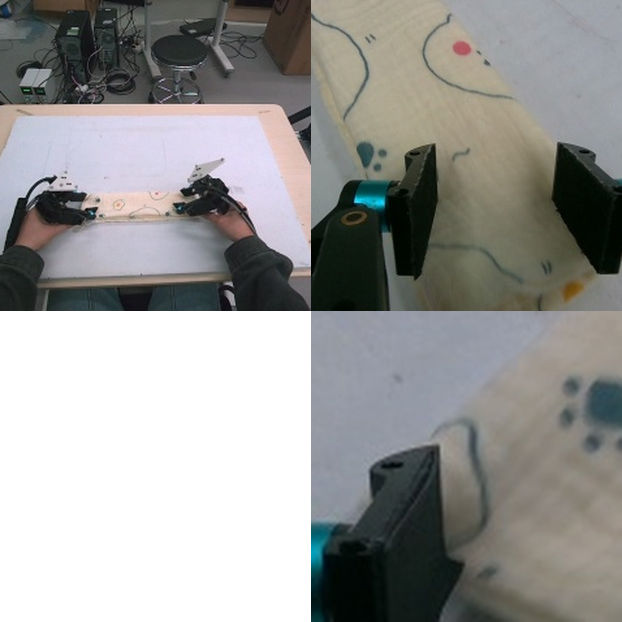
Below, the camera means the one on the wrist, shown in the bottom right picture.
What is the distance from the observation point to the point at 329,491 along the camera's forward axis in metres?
0.126

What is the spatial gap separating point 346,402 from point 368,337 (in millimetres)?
18

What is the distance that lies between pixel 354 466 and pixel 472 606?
0.044m

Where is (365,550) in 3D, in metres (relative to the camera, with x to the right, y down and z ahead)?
(-0.011, 0.010, 0.071)

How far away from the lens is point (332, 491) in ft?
0.414

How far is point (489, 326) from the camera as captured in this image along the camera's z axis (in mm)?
144

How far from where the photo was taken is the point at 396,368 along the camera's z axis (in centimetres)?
14.0

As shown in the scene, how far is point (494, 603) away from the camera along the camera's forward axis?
9.3cm

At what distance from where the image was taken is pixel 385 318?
0.147 m

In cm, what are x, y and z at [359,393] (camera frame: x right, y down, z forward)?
(-2.3, -1.6, 13.7)

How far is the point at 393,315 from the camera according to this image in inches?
5.79

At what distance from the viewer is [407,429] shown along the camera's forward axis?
132 millimetres

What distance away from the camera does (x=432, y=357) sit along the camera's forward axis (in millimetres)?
141

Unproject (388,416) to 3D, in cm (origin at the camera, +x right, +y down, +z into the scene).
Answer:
(-1.7, -1.1, 13.4)
